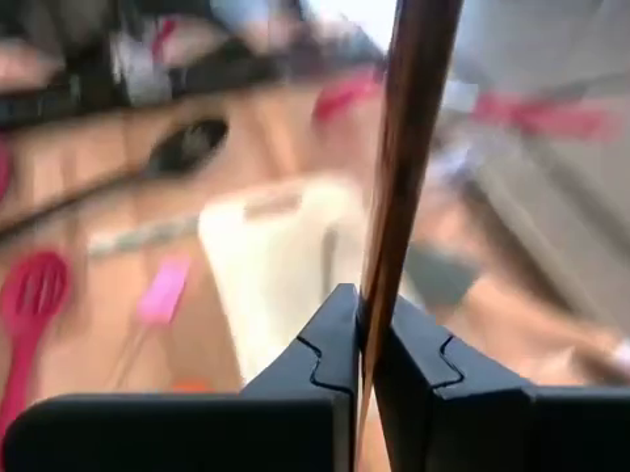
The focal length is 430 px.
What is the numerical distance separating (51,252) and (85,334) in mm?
99

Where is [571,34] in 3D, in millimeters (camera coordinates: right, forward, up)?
(1465, 2364, 1149)

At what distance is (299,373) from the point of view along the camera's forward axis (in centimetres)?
6.4

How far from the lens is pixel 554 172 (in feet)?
5.65

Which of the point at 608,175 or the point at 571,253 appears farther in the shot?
the point at 608,175

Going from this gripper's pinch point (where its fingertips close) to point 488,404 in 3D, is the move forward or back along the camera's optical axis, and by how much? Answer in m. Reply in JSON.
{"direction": "back", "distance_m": 0.061}

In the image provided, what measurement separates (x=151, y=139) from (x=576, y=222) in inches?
62.41

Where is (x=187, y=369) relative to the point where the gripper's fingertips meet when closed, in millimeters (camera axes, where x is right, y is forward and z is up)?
(-122, 257, -95)

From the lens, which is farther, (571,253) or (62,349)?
(571,253)

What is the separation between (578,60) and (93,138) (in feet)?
8.24

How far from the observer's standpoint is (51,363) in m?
0.36

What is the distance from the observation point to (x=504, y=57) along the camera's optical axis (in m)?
2.21

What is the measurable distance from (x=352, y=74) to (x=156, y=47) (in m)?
0.27

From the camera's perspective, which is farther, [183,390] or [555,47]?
[555,47]

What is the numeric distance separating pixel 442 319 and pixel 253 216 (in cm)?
20.2

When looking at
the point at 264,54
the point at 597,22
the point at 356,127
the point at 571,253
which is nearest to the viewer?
the point at 356,127

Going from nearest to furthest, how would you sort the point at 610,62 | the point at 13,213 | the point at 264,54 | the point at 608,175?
the point at 13,213
the point at 264,54
the point at 608,175
the point at 610,62

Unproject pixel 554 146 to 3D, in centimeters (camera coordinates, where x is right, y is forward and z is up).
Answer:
(104.5, 182.0, 39.2)

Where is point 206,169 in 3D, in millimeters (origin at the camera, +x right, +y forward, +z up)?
(-125, 500, 77)

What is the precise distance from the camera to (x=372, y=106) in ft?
1.91

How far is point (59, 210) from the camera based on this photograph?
455 mm

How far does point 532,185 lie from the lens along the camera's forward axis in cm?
167.3

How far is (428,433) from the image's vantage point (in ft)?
0.21

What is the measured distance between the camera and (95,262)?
421 millimetres

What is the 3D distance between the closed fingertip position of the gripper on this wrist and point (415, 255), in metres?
0.33

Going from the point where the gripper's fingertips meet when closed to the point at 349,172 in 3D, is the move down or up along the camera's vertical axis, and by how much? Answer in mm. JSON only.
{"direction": "up", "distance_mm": 93}
